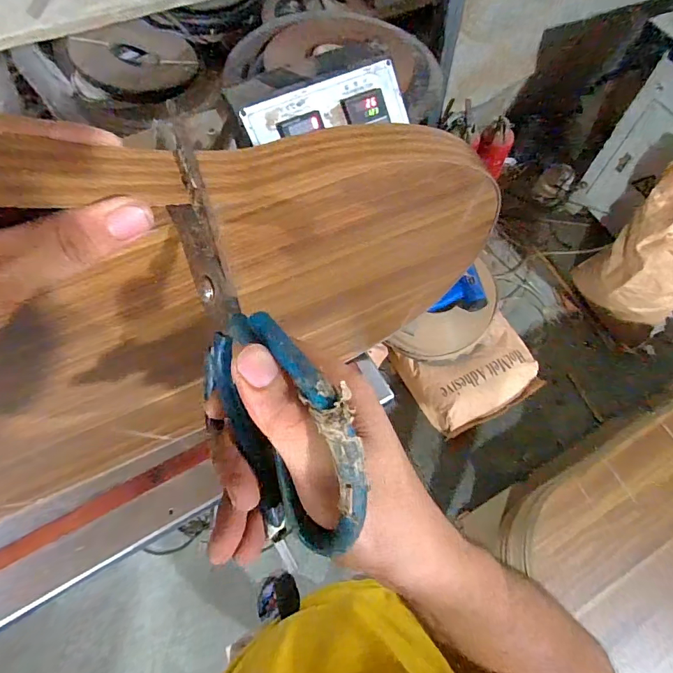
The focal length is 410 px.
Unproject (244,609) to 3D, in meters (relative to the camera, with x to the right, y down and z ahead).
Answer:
(-0.265, 0.819, 1.315)

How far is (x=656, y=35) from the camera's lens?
1.24 metres

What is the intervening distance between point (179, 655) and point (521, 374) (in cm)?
134.8

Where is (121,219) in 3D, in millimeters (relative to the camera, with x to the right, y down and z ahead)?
(-90, -51, 185)

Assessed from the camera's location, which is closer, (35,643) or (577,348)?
(35,643)

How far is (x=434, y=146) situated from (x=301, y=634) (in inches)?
17.88

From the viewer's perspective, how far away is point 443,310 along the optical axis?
1318 millimetres

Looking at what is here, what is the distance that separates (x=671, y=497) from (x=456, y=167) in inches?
52.58

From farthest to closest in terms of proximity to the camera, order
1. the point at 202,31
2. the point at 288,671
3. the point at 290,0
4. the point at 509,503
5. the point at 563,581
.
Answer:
the point at 290,0 → the point at 202,31 → the point at 509,503 → the point at 563,581 → the point at 288,671

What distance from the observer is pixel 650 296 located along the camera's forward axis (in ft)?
4.57

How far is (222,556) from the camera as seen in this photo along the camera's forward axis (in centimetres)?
19.9

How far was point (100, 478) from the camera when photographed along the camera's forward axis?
2.443 ft

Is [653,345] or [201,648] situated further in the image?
[653,345]

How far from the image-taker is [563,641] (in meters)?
0.29

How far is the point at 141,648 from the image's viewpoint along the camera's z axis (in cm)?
132.2

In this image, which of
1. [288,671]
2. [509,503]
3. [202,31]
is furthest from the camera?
[202,31]

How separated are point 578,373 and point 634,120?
990 millimetres

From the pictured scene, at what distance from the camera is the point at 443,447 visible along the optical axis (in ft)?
4.96

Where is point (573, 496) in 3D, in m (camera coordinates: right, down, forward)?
(0.595, 0.395, 0.998)

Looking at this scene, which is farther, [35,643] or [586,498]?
[35,643]

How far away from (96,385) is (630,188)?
6.193 feet

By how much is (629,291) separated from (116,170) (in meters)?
1.68

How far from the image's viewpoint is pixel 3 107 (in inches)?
55.08
